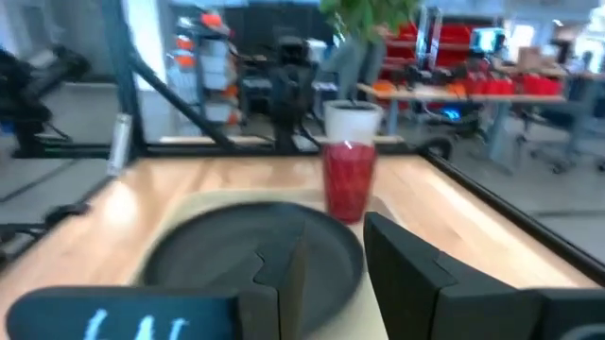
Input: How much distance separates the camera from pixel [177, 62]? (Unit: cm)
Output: 272.3 centimeters or so.
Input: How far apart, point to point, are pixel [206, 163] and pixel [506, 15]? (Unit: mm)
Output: About 4375 millimeters.
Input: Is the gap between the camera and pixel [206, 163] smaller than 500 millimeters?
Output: Nope
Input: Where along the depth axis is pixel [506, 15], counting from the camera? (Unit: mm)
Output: About 3631 millimeters.
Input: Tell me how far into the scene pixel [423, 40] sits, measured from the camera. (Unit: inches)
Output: It's 142.0 inches away.
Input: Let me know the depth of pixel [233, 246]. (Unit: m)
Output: Its depth is about 0.391 meters.
